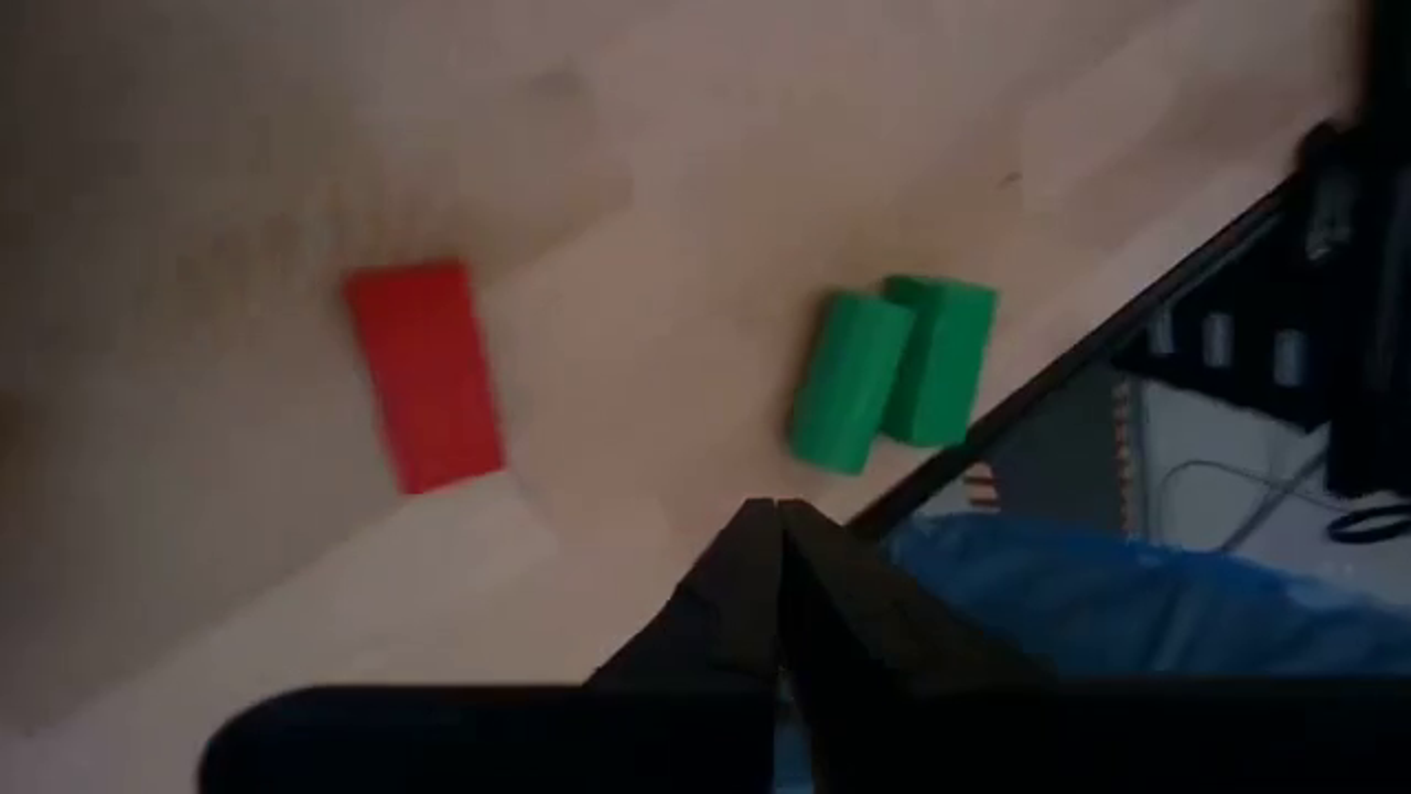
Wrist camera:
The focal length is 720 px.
how wide would u say the red block at 413,309 is
In mm, please.
approximately 29 mm
The length of the red block at 413,309 is what? In mm, please.
approximately 59 mm
Determine the distance from the green block at 953,305 to the red block at 413,309. In mm, please.
approximately 182 mm
What's the range from the camera to the red block at 413,309? In mm, please.
approximately 186 mm
